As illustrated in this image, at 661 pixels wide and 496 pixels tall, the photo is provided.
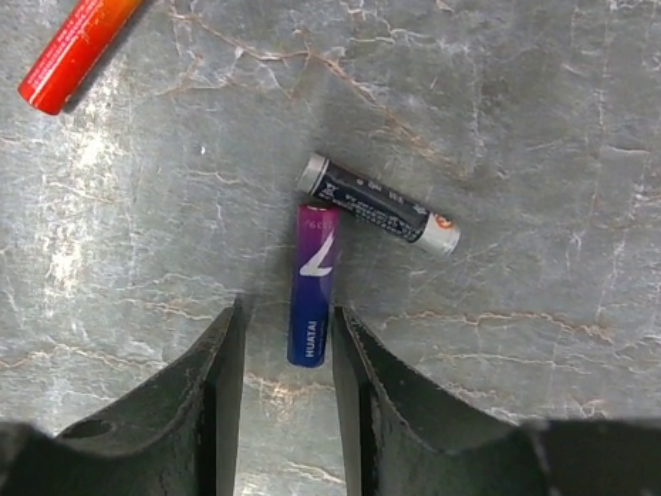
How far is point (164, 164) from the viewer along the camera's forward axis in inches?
5.44

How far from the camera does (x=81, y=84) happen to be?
13.1 centimetres

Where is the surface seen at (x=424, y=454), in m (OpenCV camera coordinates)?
(0.008, 0.018, 0.050)

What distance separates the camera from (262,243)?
5.74 inches

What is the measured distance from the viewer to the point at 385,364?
0.340ft

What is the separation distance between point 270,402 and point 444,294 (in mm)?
58

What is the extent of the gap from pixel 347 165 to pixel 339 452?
8.5 cm

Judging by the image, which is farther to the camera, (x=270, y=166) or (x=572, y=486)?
(x=270, y=166)

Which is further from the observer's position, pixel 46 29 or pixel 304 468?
pixel 304 468

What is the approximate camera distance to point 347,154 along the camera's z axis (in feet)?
0.46

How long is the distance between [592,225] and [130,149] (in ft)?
0.40

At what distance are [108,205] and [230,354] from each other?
56 millimetres

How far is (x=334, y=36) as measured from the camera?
13.3 centimetres

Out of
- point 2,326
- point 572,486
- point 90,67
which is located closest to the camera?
point 572,486

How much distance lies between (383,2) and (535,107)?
46 millimetres

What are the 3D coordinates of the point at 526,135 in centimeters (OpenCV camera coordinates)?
(4.9, -2.8, 14.3)

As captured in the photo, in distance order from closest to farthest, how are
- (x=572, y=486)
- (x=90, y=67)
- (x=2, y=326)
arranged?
1. (x=572, y=486)
2. (x=90, y=67)
3. (x=2, y=326)

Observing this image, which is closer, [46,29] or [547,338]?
[46,29]

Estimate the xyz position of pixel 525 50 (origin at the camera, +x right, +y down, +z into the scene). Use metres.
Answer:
(0.047, -0.048, 0.137)

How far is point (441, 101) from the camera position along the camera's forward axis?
13.9 cm

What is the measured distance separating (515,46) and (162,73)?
0.09 m

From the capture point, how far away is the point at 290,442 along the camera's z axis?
0.16 m

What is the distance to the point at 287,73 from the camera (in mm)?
135
